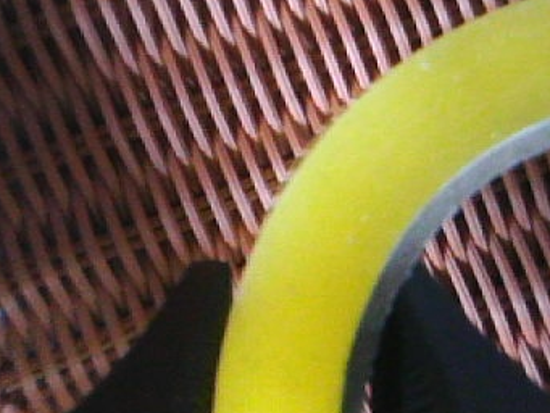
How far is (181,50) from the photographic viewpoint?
0.183m

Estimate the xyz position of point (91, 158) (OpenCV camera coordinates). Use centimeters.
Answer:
(-4.3, -1.1, 19.1)

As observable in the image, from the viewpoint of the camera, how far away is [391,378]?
0.335ft

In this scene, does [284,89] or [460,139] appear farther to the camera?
[284,89]

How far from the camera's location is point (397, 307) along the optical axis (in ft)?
0.324

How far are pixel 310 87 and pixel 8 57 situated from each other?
7.0 centimetres

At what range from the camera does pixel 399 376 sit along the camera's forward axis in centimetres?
9.9

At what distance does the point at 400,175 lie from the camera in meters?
0.090

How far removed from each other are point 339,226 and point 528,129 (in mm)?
24

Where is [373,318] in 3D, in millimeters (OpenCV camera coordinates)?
(11, 13, 92)

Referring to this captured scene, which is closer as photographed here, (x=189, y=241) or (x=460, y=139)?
(x=460, y=139)

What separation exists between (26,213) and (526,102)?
5.35 inches

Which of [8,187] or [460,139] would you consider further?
[8,187]

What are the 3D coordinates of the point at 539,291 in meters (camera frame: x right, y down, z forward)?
(0.064, 0.020, 0.193)

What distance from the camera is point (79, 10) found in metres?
0.181

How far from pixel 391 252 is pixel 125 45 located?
0.368 feet

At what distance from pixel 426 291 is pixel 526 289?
0.105 meters

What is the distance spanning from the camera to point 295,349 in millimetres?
92

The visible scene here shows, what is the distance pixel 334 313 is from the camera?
3.59 inches

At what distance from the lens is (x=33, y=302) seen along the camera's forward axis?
0.641ft

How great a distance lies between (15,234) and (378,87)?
0.416 ft
